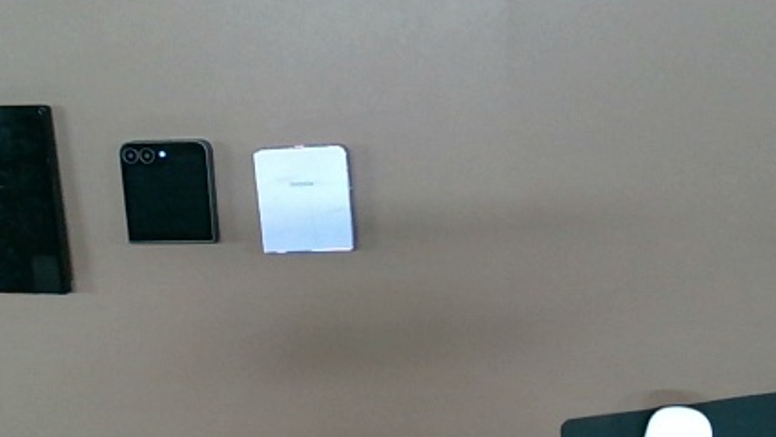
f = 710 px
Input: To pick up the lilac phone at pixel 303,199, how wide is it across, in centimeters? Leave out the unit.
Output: 7.7
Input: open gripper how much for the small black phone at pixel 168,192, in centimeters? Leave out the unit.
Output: 7.6
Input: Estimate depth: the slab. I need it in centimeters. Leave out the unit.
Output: 57.8
